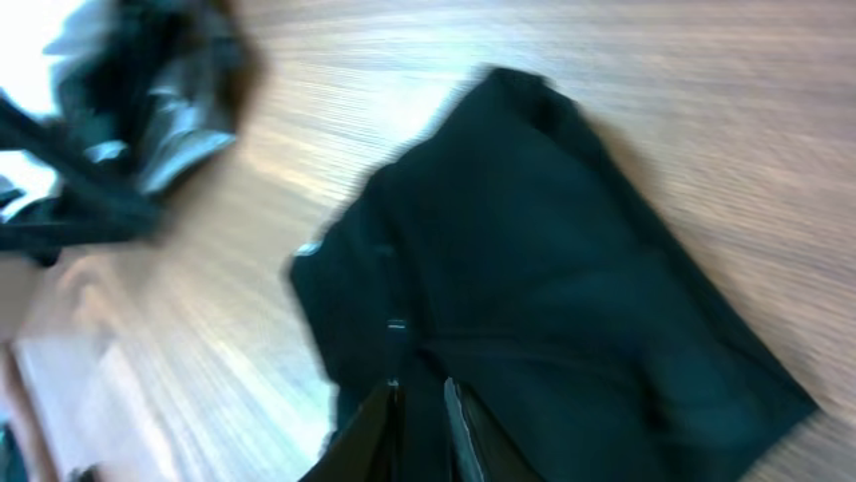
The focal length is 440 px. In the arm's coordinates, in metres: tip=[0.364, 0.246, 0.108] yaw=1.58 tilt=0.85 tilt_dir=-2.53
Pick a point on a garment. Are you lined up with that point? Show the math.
Garment: at (498, 243)
Where the gripper would land if lowered straight down: (558, 375)
Offset right in the picture: about -0.025 m
Offset up in the picture: about 0.058 m
Picture right, in the arm's axes = (cos(yaw), sin(yaw)) = (cos(1.58), sin(1.58)) = (-0.009, 1.000)
Picture up, in the arm's axes = (-sin(yaw), cos(yaw)) = (-1.000, -0.009)
Move = offset right * picture right + offset up * picture up = -0.025 * (-0.009, 1.000) + 0.058 * (-1.000, -0.009) = (-0.058, -0.026) m
Goal = tip + move = (0.364, 0.246) + (-0.058, -0.026) = (0.306, 0.220) m
Distance to move = sqrt((-0.058)^2 + (-0.026)^2) = 0.064 m
Lined up (within 0.02 m)? 0.064 >= 0.02, so no
